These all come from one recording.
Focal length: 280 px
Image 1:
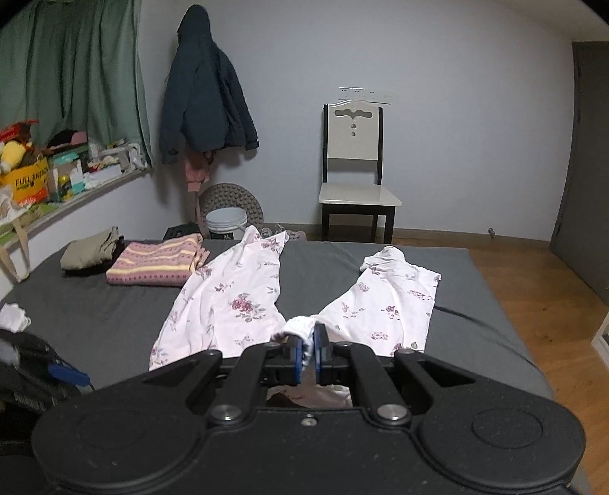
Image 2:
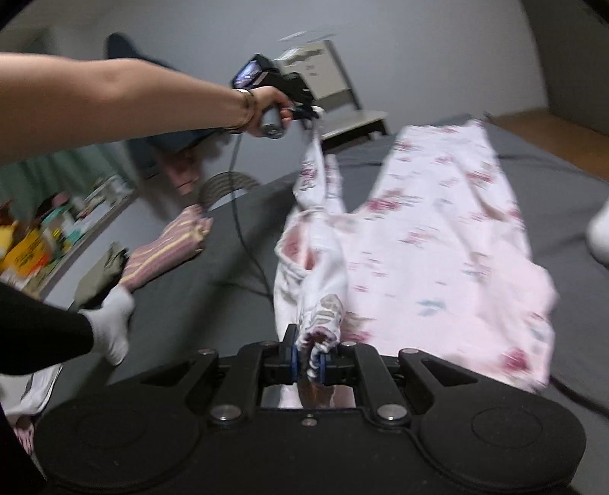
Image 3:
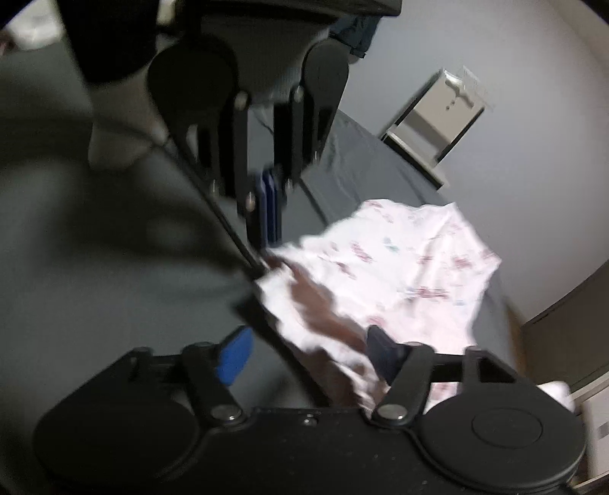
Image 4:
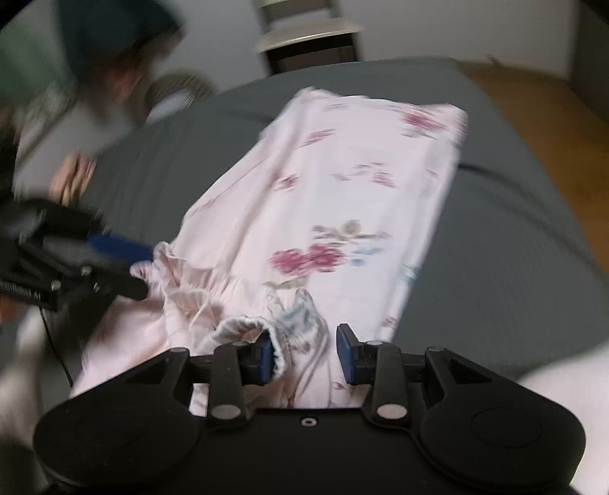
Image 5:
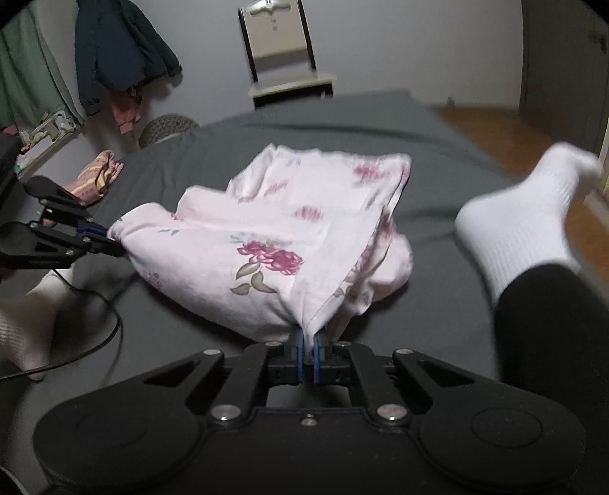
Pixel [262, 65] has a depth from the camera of 133cm.
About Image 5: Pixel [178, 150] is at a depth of 54cm.
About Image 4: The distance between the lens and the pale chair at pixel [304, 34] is 78cm.
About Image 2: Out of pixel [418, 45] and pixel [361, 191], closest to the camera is pixel [361, 191].
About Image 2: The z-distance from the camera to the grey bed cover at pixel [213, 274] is 45cm.
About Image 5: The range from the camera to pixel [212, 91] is 144cm.
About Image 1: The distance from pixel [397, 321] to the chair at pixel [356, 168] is 142cm.
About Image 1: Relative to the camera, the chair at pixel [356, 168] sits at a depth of 169cm.
